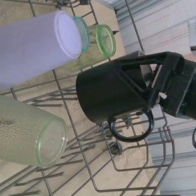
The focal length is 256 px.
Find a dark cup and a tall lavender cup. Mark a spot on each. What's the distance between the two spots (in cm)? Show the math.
Dark cup: at (113, 93), depth ≈ 32.7 cm
Tall lavender cup: at (25, 50), depth ≈ 30.0 cm
Offset across the image ≈ 11.7 cm
Depth offset = 32.7 - 30.0 = 2.7 cm
Distance = sqrt(offset across the image^2 + depth offset^2) = sqrt(11.7^2 + 2.7^2) = 12.0 cm
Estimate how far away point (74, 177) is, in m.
0.500
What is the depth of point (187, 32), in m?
0.812
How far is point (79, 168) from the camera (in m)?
0.518
